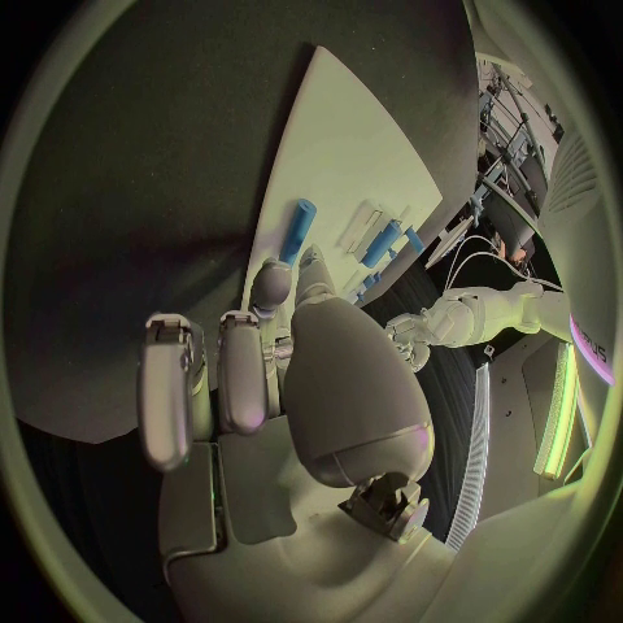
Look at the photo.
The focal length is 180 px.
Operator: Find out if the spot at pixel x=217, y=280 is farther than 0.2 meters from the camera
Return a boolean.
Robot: False
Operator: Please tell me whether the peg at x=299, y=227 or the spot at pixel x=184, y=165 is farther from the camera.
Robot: The peg at x=299, y=227 lies farther out.
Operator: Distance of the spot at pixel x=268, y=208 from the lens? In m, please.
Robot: Maybe 0.109 meters.
